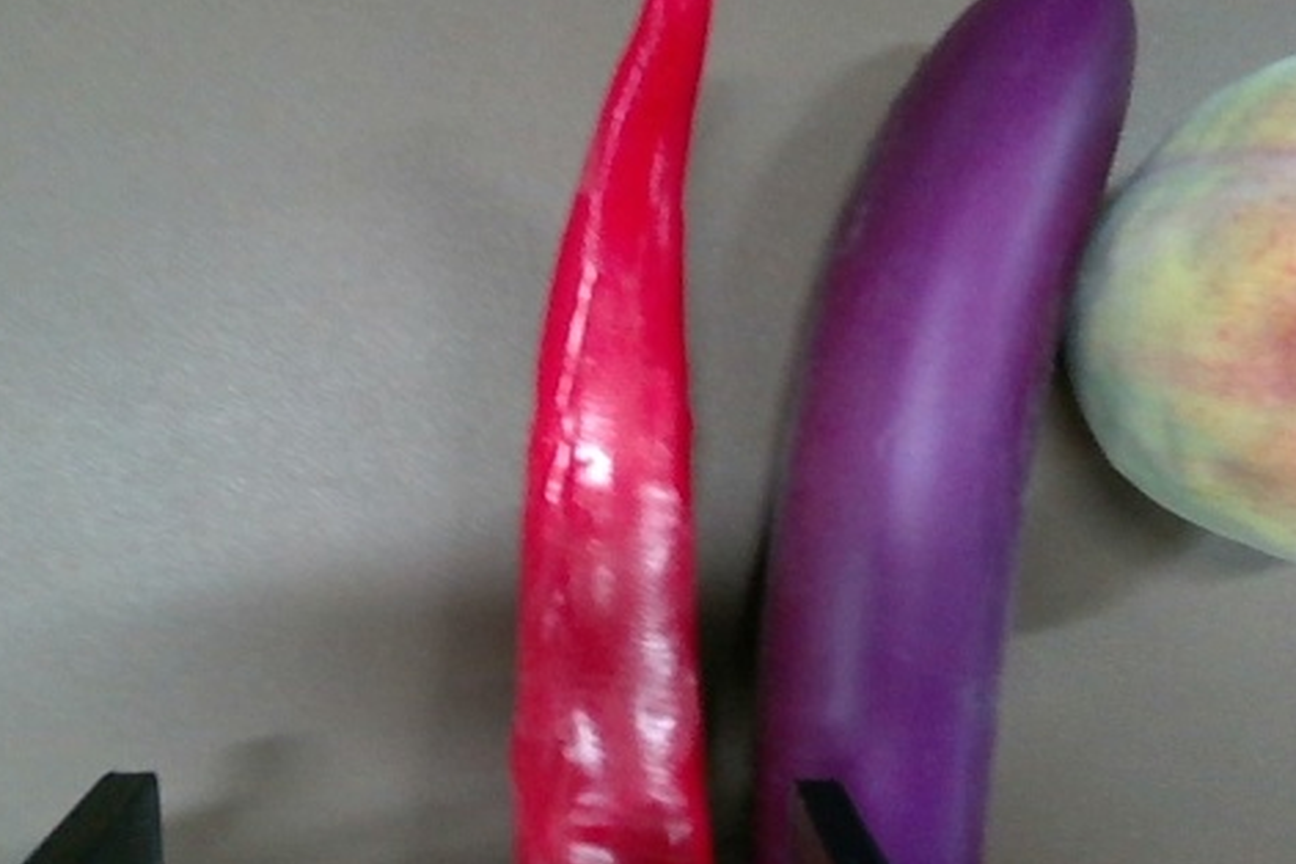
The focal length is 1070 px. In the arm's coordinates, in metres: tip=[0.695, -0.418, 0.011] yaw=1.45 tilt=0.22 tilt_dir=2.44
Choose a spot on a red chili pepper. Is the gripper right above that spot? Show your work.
Red chili pepper: at (606, 730)
Where the gripper would land: (472, 770)
Gap right in the picture ≈ 0.020 m
Gap up in the picture ≈ 0.010 m
Picture right, in the arm's axes = (cos(yaw), sin(yaw)) = (cos(1.45), sin(1.45)) = (0.121, 0.993)
Picture up, in the arm's axes = (-sin(yaw), cos(yaw)) = (-0.993, 0.121)
Move = gap right · picture right + gap up · picture up = 0.020 · (0.121, 0.993) + 0.010 · (-0.993, 0.121) = (-0.008, 0.021) m
Target = tip + move = (0.695, -0.418) + (-0.008, 0.021) = (0.687, -0.397) m
Length of the move = √((-0.008)² + 0.021²) = 0.022 m
Lined up (within 0.02 m)? 0.022 ≥ 0.02, so no
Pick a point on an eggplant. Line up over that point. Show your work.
Eggplant: at (972, 207)
Where the gripper would land: (472, 770)
Gap right in the picture ≈ 0.076 m
Gap up in the picture ≈ 0.090 m
Picture right, in the arm's axes = (cos(yaw), sin(yaw)) = (cos(1.45), sin(1.45)) = (0.121, 0.993)
Picture up, in the arm's axes = (-sin(yaw), cos(yaw)) = (-0.993, 0.121)
Move = gap right · picture right + gap up · picture up = 0.076 · (0.121, 0.993) + 0.090 · (-0.993, 0.121) = (-0.080, 0.086) m
Target = tip + move = (0.695, -0.418) + (-0.080, 0.086) = (0.615, -0.332) m
Length of the move = √((-0.080)² + 0.086²) = 0.117 m
Lined up to begin with (within 0.02 m)? 0.117 ≥ 0.02, so no
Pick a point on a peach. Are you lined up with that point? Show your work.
Peach: at (1242, 328)
Where the gripper would land: (472, 770)
Gap right in the picture ≈ 0.098 m
Gap up in the picture ≈ 0.066 m
Picture right, in the arm's axes = (cos(yaw), sin(yaw)) = (cos(1.45), sin(1.45)) = (0.121, 0.993)
Picture up, in the arm's axes = (-sin(yaw), cos(yaw)) = (-0.993, 0.121)
Move = gap right · picture right + gap up · picture up = 0.098 · (0.121, 0.993) + 0.066 · (-0.993, 0.121) = (-0.054, 0.105) m
Target = tip + move = (0.695, -0.418) + (-0.054, 0.105) = (0.641, -0.313) m
Length of the move = √((-0.054)² + 0.105²) = 0.118 m
Lined up (within 0.02 m)? 0.118 ≥ 0.02, so no
